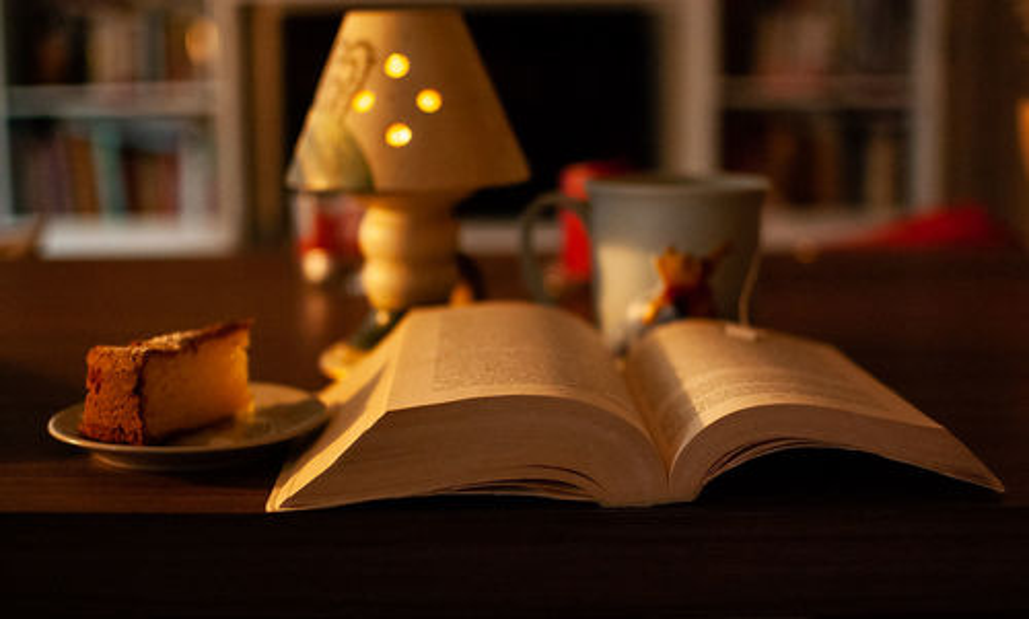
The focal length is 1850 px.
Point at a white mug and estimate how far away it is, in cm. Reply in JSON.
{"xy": [661, 247], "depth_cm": 90.3}
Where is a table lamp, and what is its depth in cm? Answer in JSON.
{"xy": [406, 144], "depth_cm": 86.6}
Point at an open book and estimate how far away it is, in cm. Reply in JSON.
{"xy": [589, 414], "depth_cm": 68.9}
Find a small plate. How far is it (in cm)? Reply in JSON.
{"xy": [208, 441], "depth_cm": 72.8}
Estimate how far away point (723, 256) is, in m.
0.903
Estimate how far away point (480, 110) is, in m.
0.887
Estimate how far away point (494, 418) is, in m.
0.686
